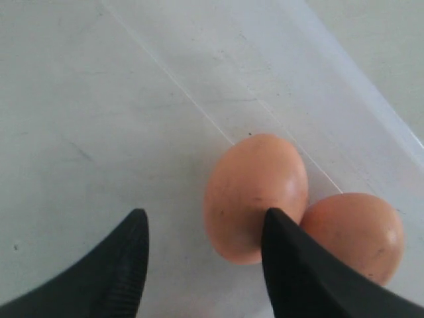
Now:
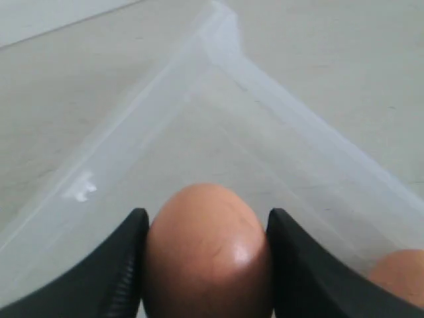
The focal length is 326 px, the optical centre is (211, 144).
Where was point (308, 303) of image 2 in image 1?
on the gripper
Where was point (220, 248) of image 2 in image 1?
moved
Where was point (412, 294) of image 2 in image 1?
[359, 265]
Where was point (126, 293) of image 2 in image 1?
on the gripper
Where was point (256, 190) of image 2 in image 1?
[141, 102]
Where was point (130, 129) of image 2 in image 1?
out of view
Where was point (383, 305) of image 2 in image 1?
on the gripper
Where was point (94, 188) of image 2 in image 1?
out of view
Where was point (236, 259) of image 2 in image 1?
moved
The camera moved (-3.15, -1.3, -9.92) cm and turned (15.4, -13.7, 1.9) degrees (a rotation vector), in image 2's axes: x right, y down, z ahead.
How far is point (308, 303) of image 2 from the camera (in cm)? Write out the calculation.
Match in image 1: it moves with the camera, so can't triangulate
Estimated depth ≈ 7.8 cm
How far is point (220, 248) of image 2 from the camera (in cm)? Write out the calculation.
Match in image 1: it moved, so can't triangulate
Estimated depth ≈ 8.9 cm
